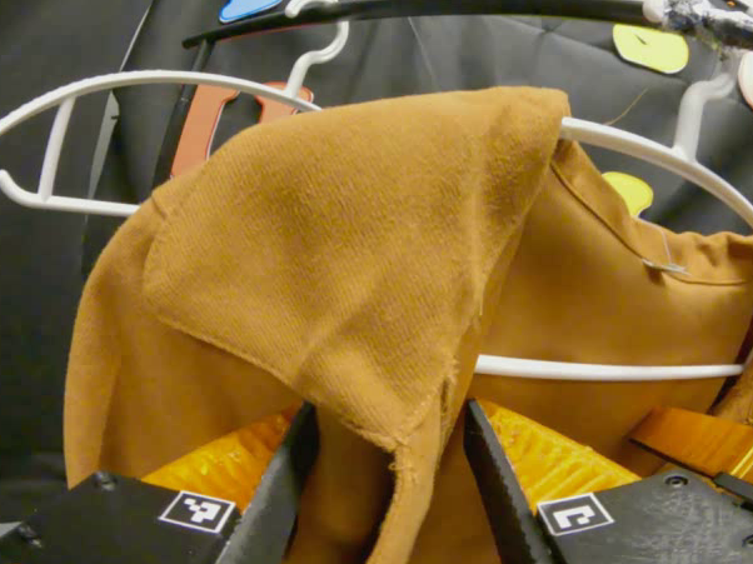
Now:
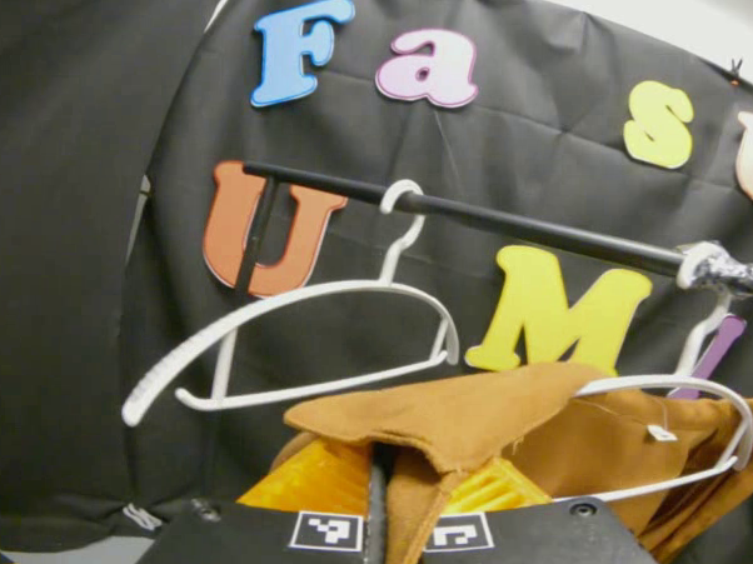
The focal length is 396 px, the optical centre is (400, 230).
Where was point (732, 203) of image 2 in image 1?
[737, 116]
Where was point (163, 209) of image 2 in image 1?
[131, 133]
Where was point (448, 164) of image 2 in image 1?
[421, 60]
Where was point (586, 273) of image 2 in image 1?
hidden
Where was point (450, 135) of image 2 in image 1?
[424, 33]
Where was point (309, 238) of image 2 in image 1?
hidden
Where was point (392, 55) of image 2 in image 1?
out of view
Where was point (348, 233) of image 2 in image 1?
hidden
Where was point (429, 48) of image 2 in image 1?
out of view
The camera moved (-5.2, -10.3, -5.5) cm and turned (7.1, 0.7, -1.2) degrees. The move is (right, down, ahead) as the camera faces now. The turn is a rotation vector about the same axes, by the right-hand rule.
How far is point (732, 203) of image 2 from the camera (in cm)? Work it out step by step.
Match in image 1: (737, 116)
Lens distortion: too large to triangulate
Depth by eye ≈ 63.8 cm
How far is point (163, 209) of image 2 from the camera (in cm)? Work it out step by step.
Match in image 1: (131, 133)
Lens distortion: too large to triangulate
Depth by eye ≈ 68.1 cm
